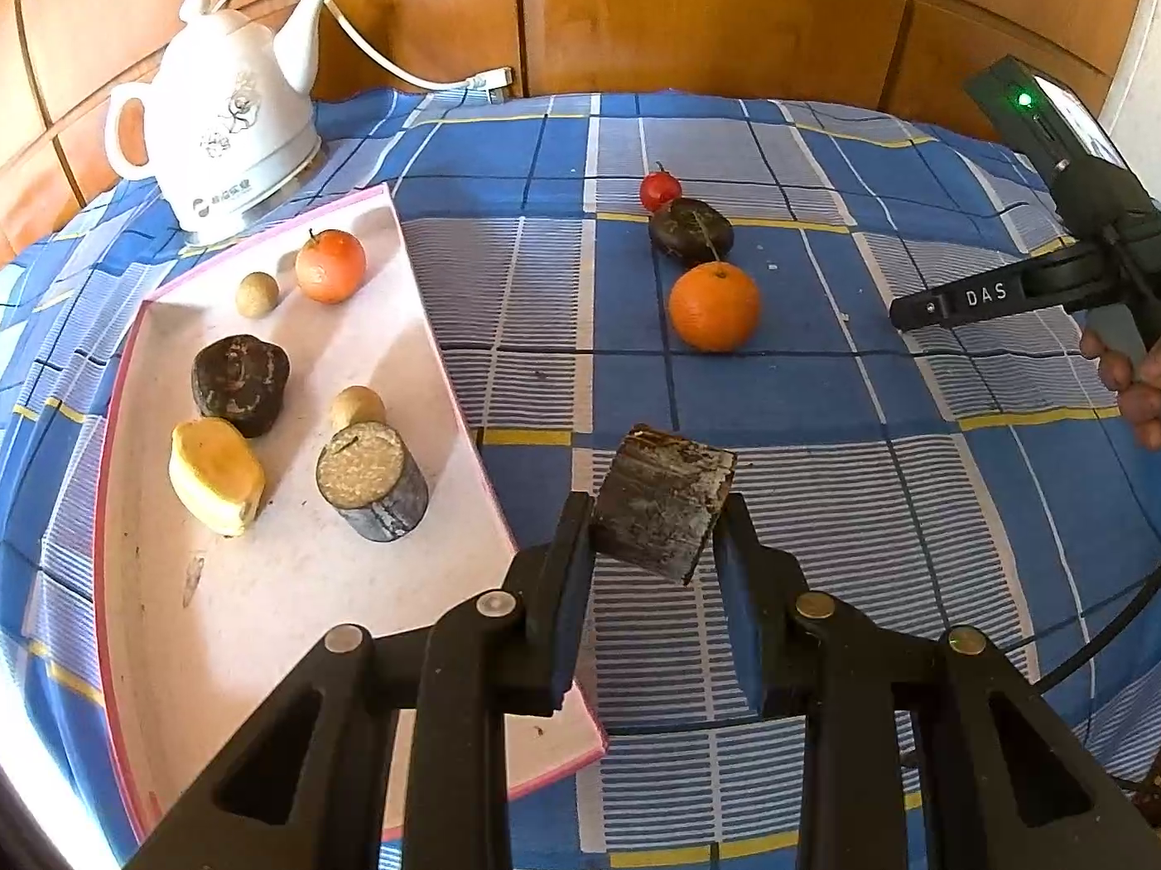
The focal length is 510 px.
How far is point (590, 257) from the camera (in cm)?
27.0
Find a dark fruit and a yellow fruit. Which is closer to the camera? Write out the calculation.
Dark fruit: at (690, 231), depth ≈ 25.9 cm
Yellow fruit: at (257, 291), depth ≈ 21.1 cm
Comparison: 21.1 < 25.9
Closer: yellow fruit
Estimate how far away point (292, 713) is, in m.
0.046
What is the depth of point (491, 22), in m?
0.379
